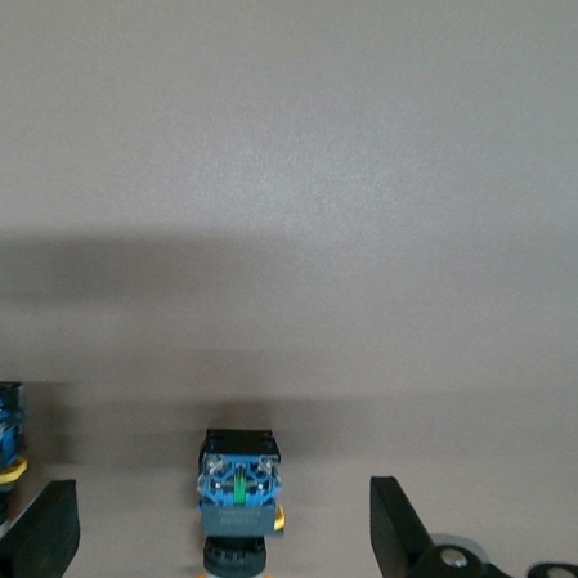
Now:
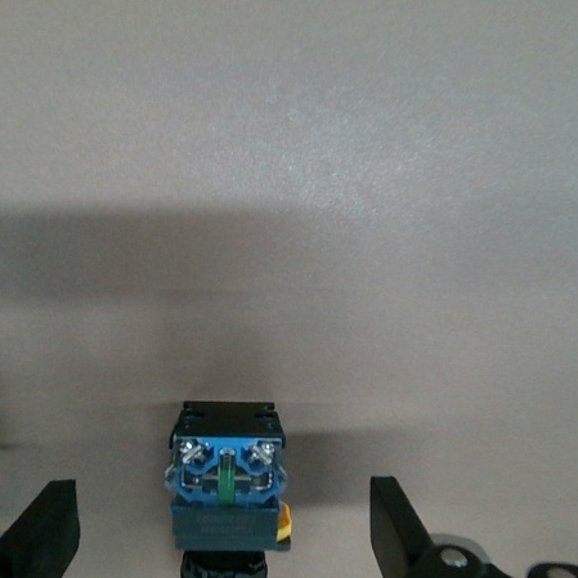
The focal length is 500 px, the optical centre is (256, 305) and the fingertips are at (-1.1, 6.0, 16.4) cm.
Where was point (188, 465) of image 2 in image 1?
[213, 475]
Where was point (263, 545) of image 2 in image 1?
[264, 532]
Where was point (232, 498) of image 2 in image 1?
[243, 498]
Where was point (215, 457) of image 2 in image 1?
[232, 469]
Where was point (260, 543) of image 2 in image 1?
[262, 531]
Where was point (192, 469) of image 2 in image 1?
[216, 477]
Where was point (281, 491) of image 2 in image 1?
[277, 493]
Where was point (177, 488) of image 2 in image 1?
[205, 491]
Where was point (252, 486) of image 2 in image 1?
[257, 490]
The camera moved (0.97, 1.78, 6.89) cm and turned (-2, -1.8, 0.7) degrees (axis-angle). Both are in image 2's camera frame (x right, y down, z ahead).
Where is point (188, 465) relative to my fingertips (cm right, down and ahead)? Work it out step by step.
Match in image 1: (213, 475)
Lens distortion: small
Without the rotation = (213, 475) rotated by (2, 1.8, -0.7) degrees = (231, 456)
Parallax in x = 231 - 188 = 43 px
Pixels from centre = 231 - 256 = -25 px
Depth = (focal length * move right - pixels from centre * move ahead) / parallax = (500 * 0.97 - (-25) * 6.89) / 43 = (485 - (-172.25)) / 43 = 657.25 / 43 = 15.3 cm
Right of the camera = (x - centre x) * depth / focal length = (188 - 256) * 15.3 / 500 = -2.1 cm
Down from the camera = (y - centre y) * depth / focal length = (465 - 305) * 15.3 / 500 = 4.9 cm
Offset = (right, down, depth) - fingertips = (-2.1, 4.9, 15.3) - (-1.1, 6.0, 16.4) = (-1.0, -1.1, -1.1) cm
Is that point where the fingertips would close? maybe
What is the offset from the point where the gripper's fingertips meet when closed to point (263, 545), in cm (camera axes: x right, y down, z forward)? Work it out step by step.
Match in image 1: (264, 532)
Lens distortion: small
Without the rotation = (264, 532) rotated by (2, 1.8, -0.7) degrees = (282, 511)
Parallax in y = 511 - 545 = -34 px
Pixels from centre = 511 - 305 = 206 px
Depth = (focal length * move down - pixels from centre * move ahead) / parallax = (500 * 1.78 - 206 * 6.89) / (-34) = (890 - 1419.34) / (-34) = -529.34 / (-34) = 15.6 cm
Right of the camera = (x - centre x) * depth / focal length = (263 - 256) * 15.6 / 500 = 0.2 cm
Down from the camera = (y - centre y) * depth / focal length = (545 - 305) * 15.6 / 500 = 7.5 cm
Offset = (right, down, depth) - fingertips = (0.2, 7.5, 15.6) - (-1.1, 6.0, 16.4) = (1.3, 1.5, -0.8) cm
Is that point where the fingertips would close? maybe
